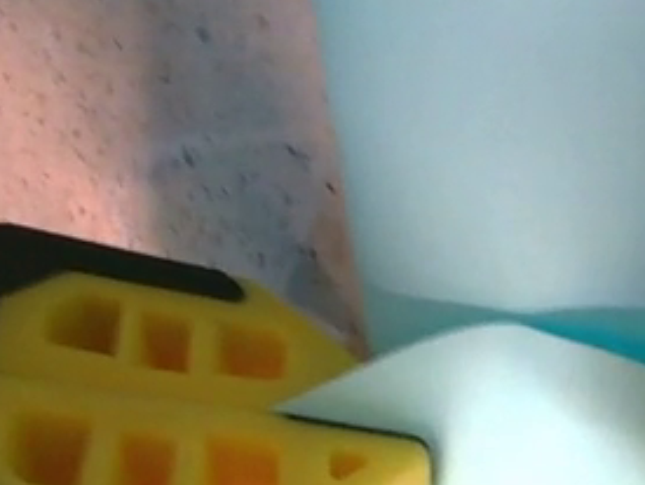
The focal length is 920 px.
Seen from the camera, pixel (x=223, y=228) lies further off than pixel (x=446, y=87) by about 0.062 m.
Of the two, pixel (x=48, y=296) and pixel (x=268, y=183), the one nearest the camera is pixel (x=48, y=296).
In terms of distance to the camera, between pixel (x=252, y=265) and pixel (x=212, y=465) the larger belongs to pixel (x=252, y=265).
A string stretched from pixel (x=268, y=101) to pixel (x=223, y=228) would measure 0.033 m.
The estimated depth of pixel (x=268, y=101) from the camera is 0.154 m.
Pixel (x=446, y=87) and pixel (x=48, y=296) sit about 0.063 m from each other.
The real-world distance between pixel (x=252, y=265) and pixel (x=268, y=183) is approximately 0.019 m.
